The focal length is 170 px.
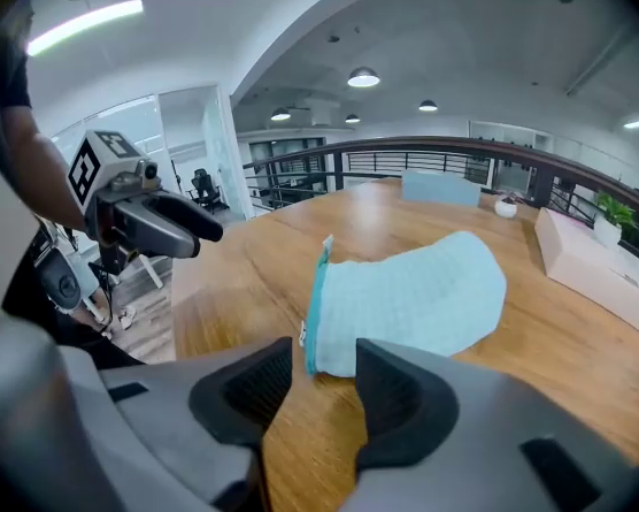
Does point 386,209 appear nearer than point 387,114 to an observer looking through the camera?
Yes

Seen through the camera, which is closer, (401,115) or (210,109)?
(210,109)

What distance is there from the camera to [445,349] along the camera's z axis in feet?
0.39

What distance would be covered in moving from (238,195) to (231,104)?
5.089ft

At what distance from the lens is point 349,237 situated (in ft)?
1.04

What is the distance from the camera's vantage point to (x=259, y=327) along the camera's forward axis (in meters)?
0.17

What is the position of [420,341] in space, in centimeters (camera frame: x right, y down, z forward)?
(8.3, 7.2, 12.5)

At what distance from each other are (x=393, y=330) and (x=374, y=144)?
1.13 meters

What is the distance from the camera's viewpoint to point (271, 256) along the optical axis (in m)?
0.29

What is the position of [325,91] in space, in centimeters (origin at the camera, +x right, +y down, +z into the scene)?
(14.3, -514.7, 421.3)

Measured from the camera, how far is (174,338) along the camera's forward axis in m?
0.16

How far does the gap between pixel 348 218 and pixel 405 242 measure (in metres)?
0.16

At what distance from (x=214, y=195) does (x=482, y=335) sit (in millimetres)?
4809

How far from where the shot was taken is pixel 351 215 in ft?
1.36

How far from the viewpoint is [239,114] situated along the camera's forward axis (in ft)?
12.34

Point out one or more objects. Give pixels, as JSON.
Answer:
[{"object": "pouch", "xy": [420, 297]}]

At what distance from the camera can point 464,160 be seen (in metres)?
4.16

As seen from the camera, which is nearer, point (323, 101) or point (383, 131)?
point (323, 101)
